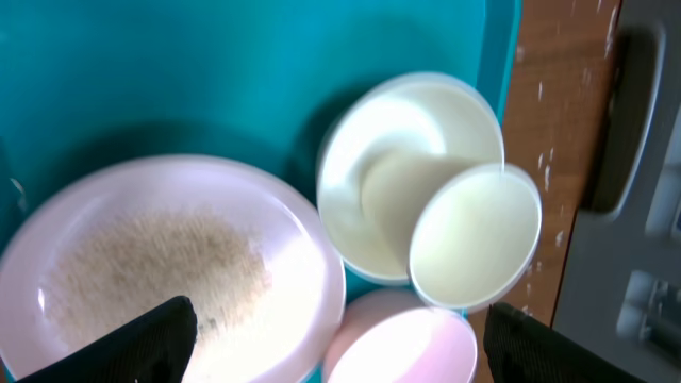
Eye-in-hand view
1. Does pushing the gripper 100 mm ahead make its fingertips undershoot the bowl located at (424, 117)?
Yes.
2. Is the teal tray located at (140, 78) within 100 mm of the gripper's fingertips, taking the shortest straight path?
No.
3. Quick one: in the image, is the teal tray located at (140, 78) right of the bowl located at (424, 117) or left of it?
Left.
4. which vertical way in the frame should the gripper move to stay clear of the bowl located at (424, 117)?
Down.
